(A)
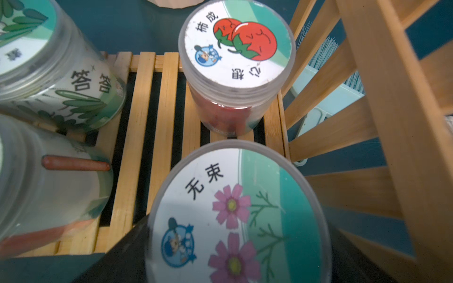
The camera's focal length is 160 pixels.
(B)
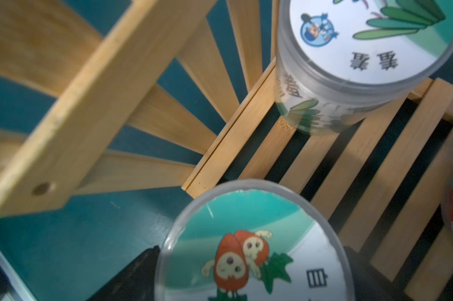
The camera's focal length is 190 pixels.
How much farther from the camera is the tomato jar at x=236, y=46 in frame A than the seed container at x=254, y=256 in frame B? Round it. 4 cm
